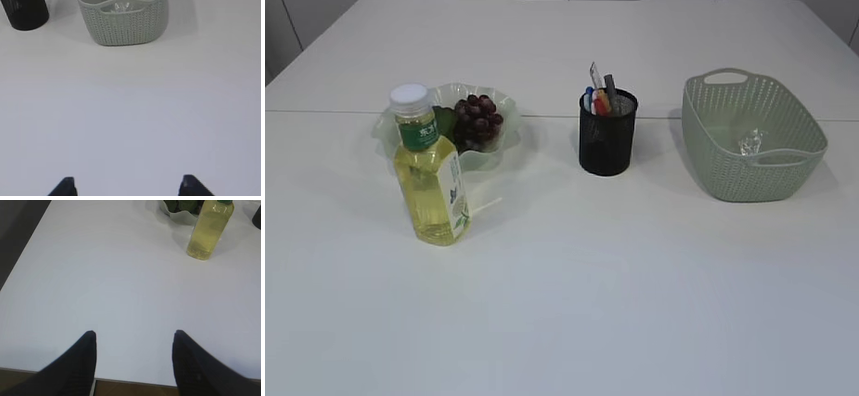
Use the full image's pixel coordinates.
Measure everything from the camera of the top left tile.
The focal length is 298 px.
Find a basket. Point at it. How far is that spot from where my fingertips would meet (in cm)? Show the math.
Where the fingertips would meet: pixel (125, 184), depth ≈ 12.1 cm
Basket: pixel (122, 17), depth ≈ 48.1 cm
Ahead = object depth − fingertip depth = 48.1 − 12.1 = 36.0 cm
Right of the fingertips ≈ -0.8 cm
Down from the fingertips ≈ -19.2 cm
Straight-line distance = √(ahead² + right² + down²) = √(36.0² + (-0.8)² + (-19.2)²) = 40.8 cm
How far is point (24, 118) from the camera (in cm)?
45.5
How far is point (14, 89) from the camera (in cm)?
49.4
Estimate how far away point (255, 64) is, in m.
0.49
